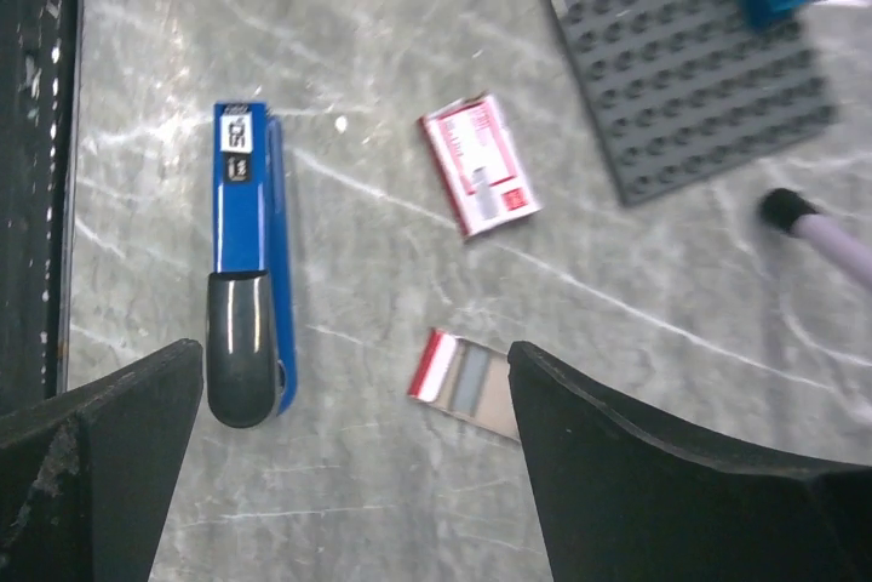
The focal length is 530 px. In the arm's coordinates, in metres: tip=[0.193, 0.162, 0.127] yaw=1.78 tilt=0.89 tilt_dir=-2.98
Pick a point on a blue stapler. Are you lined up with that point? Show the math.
Blue stapler: pixel (251, 334)
Going straight down, the gripper lands at: (346, 329)
Offset right in the picture ≈ -0.040 m
Offset up in the picture ≈ 0.001 m
Picture right, in the arm's axes = (cos(yaw), sin(yaw)) = (cos(1.78), sin(1.78)) = (-0.208, 0.978)
Picture up, in the arm's axes = (-sin(yaw), cos(yaw)) = (-0.978, -0.208)
Move = offset right × picture right + offset up × picture up = -0.040 × (-0.208, 0.978) + 0.001 × (-0.978, -0.208) = (0.007, -0.039) m
Goal = tip + move = (0.193, 0.162) + (0.007, -0.039) = (0.200, 0.123) m
Distance to move = √(0.007² + (-0.039)²) = 0.040 m
Lined up (within 0.02 m)? 0.040 ≥ 0.02, so no
